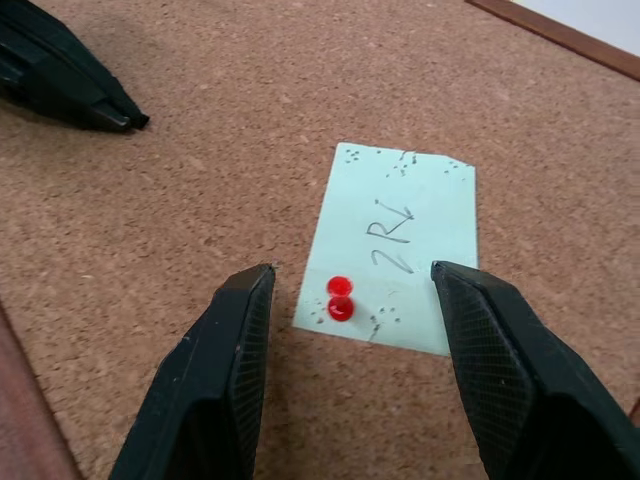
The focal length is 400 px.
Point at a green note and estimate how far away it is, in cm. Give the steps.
Location: (401, 244)
Edge pixels: (315, 229), (477, 266)
Span in the image = sqrt((477 - 315)**2 + (266 - 229)**2) = 166 px
Real span ~ 5.1 cm
Distance from the camera = focal length * real span / span in the image = 400 * 5.1 / 166 = 12.3 cm
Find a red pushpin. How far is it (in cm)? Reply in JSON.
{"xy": [340, 309], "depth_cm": 11.0}
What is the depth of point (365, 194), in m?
0.136
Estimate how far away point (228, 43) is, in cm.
18.8
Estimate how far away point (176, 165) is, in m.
0.140
